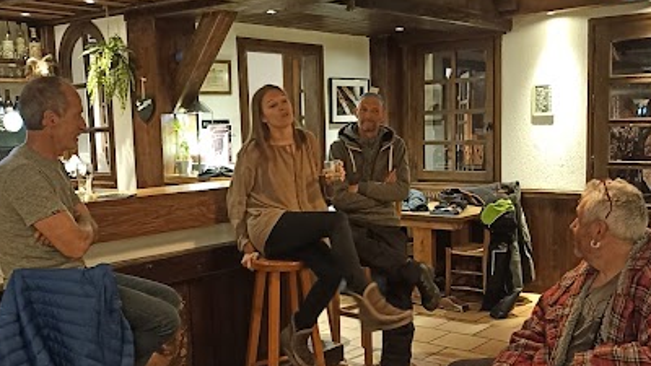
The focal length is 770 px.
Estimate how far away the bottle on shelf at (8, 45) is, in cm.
523.2
